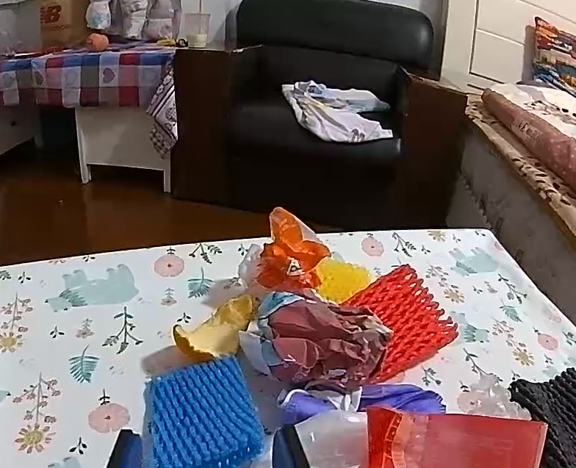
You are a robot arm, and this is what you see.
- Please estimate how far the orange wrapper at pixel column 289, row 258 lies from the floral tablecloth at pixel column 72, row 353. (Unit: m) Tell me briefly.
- Around 0.15 meters.
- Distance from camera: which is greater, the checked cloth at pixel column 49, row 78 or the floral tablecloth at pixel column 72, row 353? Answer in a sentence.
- It would be the checked cloth.
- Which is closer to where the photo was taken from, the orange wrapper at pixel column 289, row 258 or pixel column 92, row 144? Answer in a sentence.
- The orange wrapper at pixel column 289, row 258 is nearer.
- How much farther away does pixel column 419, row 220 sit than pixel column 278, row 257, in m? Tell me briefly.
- Roughly 1.13 meters farther from the camera.
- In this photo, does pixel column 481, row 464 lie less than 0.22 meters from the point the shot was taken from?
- Yes.
